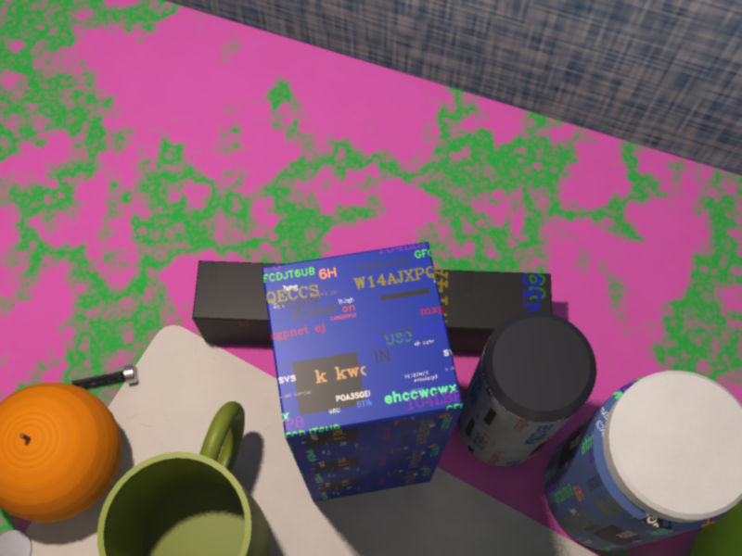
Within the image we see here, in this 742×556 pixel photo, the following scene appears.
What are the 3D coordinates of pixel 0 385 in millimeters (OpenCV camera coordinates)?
(-224, 65, 553)

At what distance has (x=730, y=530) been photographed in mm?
470

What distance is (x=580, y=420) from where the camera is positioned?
1.795ft

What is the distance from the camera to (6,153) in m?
0.609

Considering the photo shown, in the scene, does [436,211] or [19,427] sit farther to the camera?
[436,211]

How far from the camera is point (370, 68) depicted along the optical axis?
0.634 metres

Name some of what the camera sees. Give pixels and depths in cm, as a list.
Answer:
- box (363, 369): 35.4 cm
- bolt (111, 377): 54.6 cm

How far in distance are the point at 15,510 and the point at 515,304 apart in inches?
11.50

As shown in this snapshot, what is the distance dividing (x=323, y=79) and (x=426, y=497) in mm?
290

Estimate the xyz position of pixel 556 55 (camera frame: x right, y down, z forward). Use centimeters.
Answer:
(14.9, -18.0, 73.7)

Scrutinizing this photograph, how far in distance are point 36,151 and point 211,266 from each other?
0.172 meters

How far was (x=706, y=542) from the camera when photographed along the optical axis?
47.9 cm

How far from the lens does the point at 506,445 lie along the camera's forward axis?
0.475 meters

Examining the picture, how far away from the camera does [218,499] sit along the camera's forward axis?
525 mm

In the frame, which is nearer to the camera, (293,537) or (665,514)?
(665,514)

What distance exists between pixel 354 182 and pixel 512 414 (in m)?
0.236

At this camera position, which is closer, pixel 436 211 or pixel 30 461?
pixel 30 461

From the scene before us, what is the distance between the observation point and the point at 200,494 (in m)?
0.526
